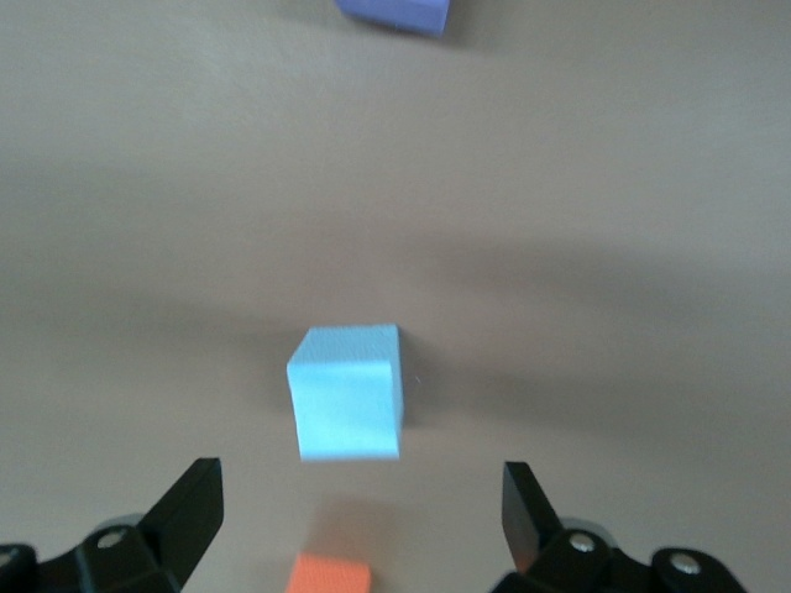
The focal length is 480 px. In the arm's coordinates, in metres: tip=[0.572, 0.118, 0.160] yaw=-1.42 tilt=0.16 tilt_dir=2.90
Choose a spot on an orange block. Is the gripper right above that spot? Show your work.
Orange block: at (331, 573)
Where the gripper would land: (387, 363)
Offset right in the picture: about -0.054 m
Offset up in the picture: about -0.211 m
Picture right, in the arm's axes = (cos(yaw), sin(yaw)) = (cos(-1.42), sin(-1.42)) = (0.150, -0.989)
Picture up, in the arm's axes = (-sin(yaw), cos(yaw)) = (0.989, 0.150)
Move = offset right * picture right + offset up * picture up = -0.054 * (0.150, -0.989) + (-0.211) * (0.989, 0.150) = (-0.217, 0.022) m
Goal = tip + move = (0.572, 0.118) + (-0.217, 0.022) = (0.355, 0.140) m
Distance to move = sqrt((-0.217)^2 + 0.022^2) = 0.218 m
Lined up (within 0.02 m)? 0.218 >= 0.02, so no
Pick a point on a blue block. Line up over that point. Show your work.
Blue block: at (349, 392)
Where the gripper would land: (387, 363)
Offset right in the picture: about -0.021 m
Offset up in the picture: about -0.015 m
Picture right, in the arm's axes = (cos(yaw), sin(yaw)) = (cos(-1.42), sin(-1.42)) = (0.150, -0.989)
Picture up, in the arm's axes = (-sin(yaw), cos(yaw)) = (0.989, 0.150)
Move = offset right * picture right + offset up * picture up = -0.021 * (0.150, -0.989) + (-0.015) * (0.989, 0.150) = (-0.018, 0.019) m
Goal = tip + move = (0.572, 0.118) + (-0.018, 0.019) = (0.554, 0.137) m
Distance to move = sqrt((-0.018)^2 + 0.019^2) = 0.026 m
Lined up already (within 0.02 m)? 0.026 >= 0.02, so no
